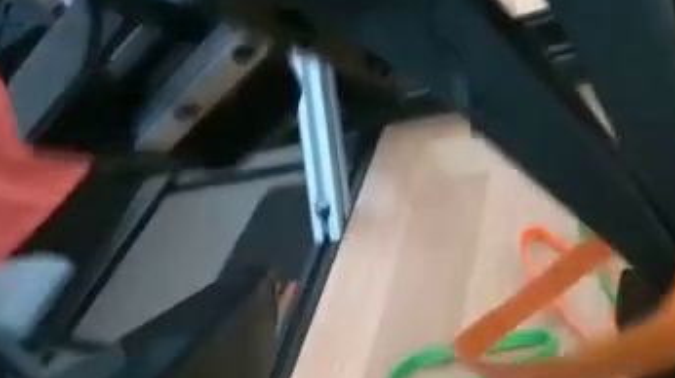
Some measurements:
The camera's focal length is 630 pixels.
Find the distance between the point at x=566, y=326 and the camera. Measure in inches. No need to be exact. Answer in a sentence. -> The estimated depth of the point at x=566, y=326 from the camera is 11 inches.
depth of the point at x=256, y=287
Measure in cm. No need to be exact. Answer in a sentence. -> Seen from the camera, the point at x=256, y=287 lies at a depth of 9 centimetres.
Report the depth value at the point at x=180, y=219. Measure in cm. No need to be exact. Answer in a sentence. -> Relative to the camera, the point at x=180, y=219 sits at a depth of 221 centimetres.
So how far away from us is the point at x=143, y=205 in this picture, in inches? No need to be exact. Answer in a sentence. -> The point at x=143, y=205 is at a depth of 93 inches.
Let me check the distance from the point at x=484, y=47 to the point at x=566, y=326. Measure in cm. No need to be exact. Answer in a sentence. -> The real-world distance between the point at x=484, y=47 and the point at x=566, y=326 is approximately 22 centimetres.
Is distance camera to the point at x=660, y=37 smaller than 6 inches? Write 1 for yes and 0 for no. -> 1
